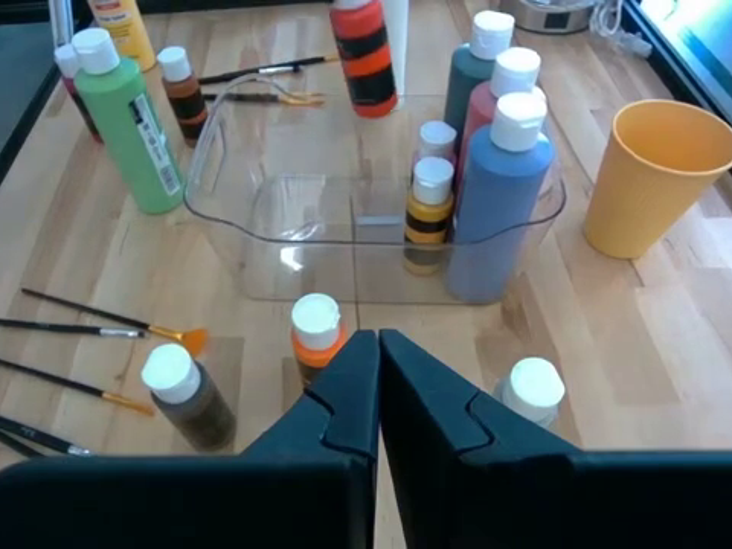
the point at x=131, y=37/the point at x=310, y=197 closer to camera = the point at x=310, y=197
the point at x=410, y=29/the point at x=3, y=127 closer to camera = the point at x=410, y=29
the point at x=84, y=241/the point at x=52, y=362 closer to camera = the point at x=52, y=362
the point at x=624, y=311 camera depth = 15.4 inches
